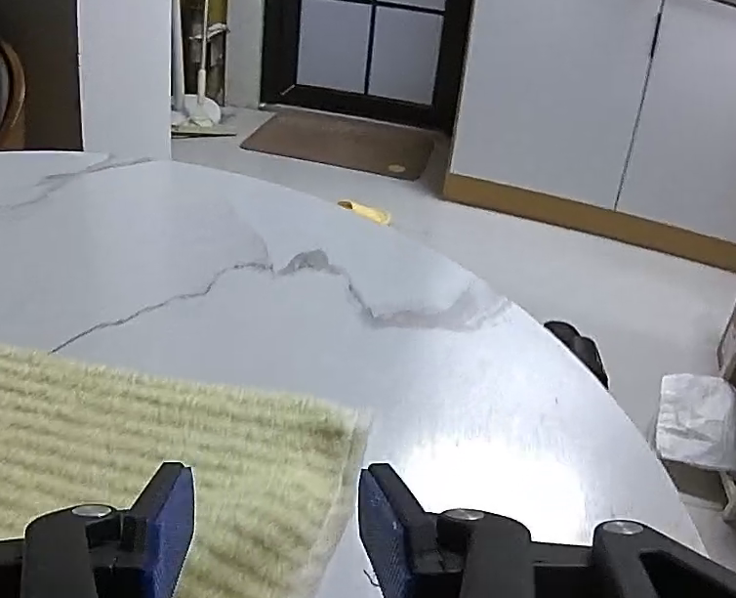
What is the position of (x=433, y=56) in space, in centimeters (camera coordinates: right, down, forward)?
(23.7, -82.6, 238.0)

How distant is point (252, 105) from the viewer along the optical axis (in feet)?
8.343

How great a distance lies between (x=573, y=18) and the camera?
1.694 metres

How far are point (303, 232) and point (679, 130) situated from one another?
1720 mm

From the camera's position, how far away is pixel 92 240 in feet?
1.078

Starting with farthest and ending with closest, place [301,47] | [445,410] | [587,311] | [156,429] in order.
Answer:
[301,47]
[587,311]
[445,410]
[156,429]

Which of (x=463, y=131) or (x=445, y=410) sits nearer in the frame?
(x=445, y=410)

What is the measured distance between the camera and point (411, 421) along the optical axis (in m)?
0.253

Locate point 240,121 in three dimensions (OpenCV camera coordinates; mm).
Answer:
(-432, -614, 2427)

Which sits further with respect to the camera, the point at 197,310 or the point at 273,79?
the point at 273,79

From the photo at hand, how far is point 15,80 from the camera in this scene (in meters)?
0.656

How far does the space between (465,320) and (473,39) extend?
64.37 inches

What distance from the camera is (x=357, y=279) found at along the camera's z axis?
1.076ft

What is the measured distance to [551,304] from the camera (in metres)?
1.689

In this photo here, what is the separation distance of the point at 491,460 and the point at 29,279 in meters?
0.208

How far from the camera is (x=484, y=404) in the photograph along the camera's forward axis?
10.51 inches

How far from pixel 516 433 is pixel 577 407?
0.032m

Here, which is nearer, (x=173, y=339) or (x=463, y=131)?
(x=173, y=339)

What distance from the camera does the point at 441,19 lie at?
230.2 centimetres

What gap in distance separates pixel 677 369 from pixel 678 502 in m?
1.423

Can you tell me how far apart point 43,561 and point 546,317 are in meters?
1.631

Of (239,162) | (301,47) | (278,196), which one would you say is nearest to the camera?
(278,196)

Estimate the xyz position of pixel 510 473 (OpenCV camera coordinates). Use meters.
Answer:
(0.049, 0.058, 0.237)
